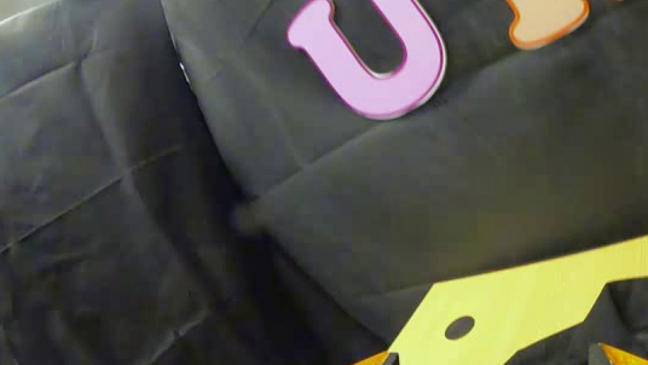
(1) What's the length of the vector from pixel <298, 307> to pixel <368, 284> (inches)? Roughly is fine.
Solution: Approximately 9 inches.
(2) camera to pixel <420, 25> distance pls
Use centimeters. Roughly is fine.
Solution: Approximately 54 centimeters.
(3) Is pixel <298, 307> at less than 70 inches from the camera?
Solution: Yes.
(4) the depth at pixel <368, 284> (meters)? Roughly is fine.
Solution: Approximately 0.89 meters.
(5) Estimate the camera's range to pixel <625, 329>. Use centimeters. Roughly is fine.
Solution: Approximately 27 centimeters.
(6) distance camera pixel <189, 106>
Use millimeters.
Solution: Approximately 983 millimeters.
